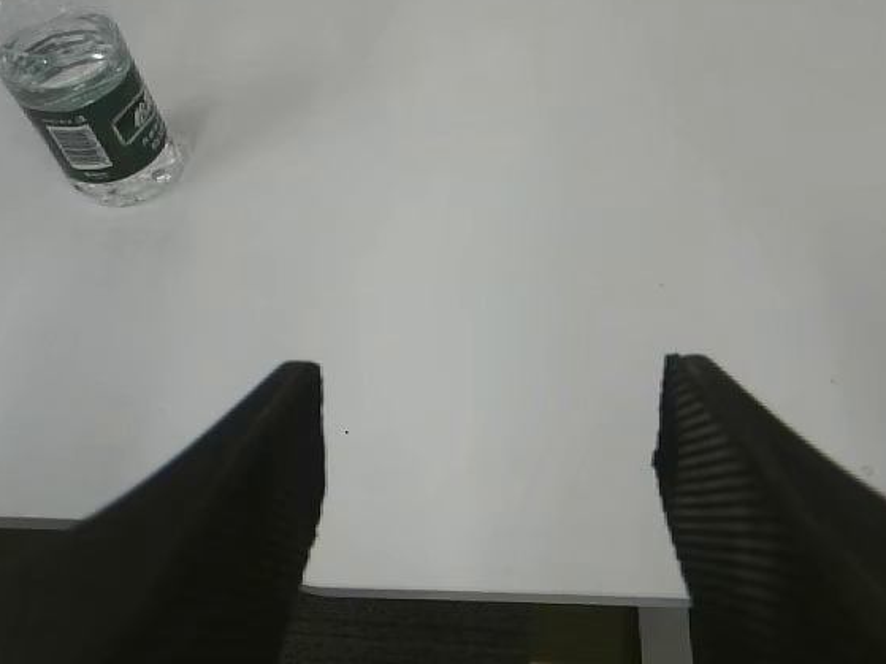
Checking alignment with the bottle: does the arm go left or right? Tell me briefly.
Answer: It's left for the bottle.
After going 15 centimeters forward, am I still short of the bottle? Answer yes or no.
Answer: yes
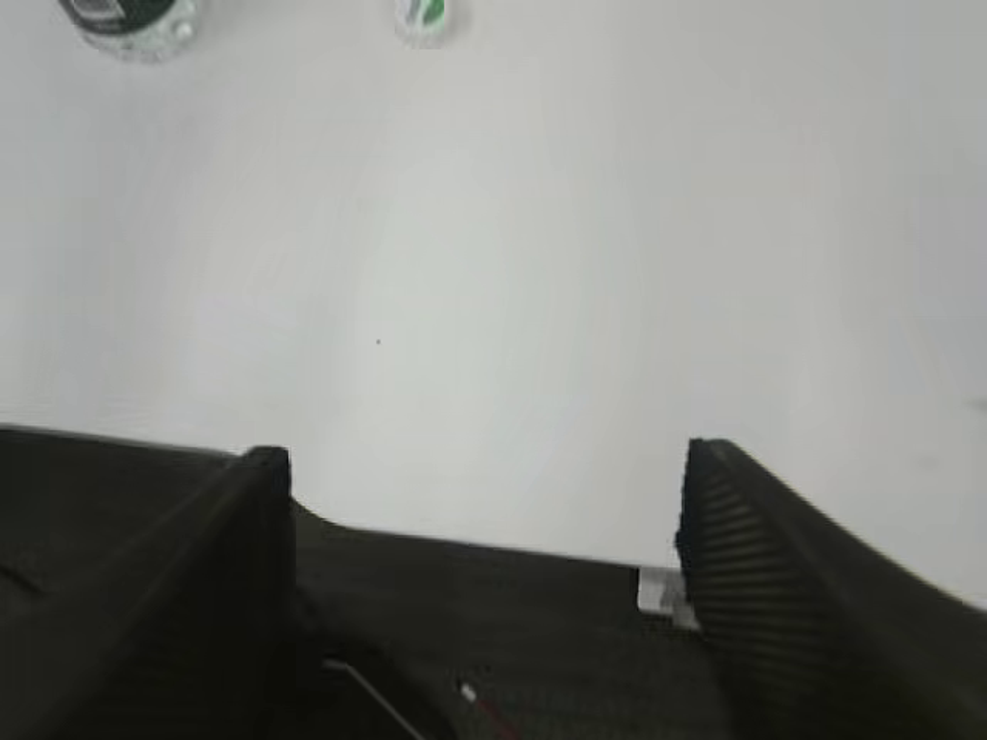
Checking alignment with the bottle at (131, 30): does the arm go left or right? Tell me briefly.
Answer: It's left for the bottle at (131, 30).
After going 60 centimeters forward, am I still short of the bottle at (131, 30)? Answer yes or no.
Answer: no
